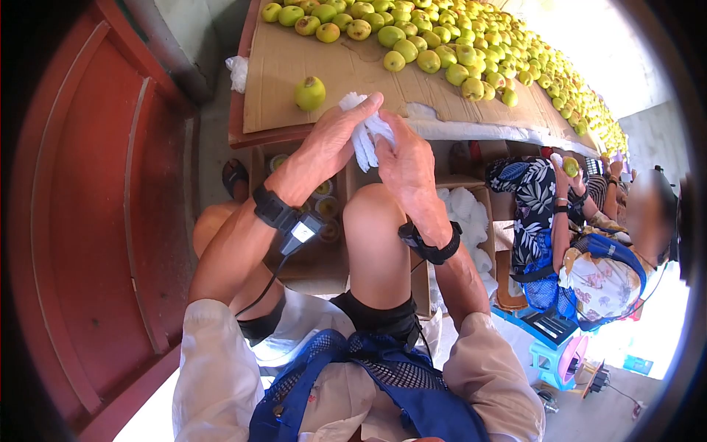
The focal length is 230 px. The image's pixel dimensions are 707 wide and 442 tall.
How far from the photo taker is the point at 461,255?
306 mm

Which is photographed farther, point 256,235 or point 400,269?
point 400,269

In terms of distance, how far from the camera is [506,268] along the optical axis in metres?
0.675

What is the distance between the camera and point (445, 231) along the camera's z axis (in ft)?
0.965

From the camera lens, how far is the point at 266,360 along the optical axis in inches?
16.24

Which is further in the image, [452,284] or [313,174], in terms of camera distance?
[452,284]

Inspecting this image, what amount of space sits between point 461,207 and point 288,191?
522mm

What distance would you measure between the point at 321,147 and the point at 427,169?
0.448 ft

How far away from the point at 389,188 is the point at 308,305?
0.337 metres

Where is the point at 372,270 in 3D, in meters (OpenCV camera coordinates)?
(0.036, 0.071, 0.378)

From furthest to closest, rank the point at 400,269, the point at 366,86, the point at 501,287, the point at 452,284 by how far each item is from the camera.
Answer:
the point at 501,287 → the point at 366,86 → the point at 400,269 → the point at 452,284

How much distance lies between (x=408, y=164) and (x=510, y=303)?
758 millimetres

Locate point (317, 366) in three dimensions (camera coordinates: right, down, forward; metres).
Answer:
(-0.044, 0.180, 0.255)

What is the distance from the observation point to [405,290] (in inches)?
16.48

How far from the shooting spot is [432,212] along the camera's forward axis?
0.918 ft

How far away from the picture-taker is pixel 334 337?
0.420 meters

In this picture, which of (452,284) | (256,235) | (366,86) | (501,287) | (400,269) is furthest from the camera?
(501,287)

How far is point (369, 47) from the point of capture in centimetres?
43.7

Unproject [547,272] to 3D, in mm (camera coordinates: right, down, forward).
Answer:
(621, 139, 505)

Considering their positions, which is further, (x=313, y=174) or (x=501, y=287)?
(x=501, y=287)

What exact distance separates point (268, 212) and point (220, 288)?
0.411ft

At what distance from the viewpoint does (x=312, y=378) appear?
0.223m

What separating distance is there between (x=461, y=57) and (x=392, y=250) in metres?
0.531
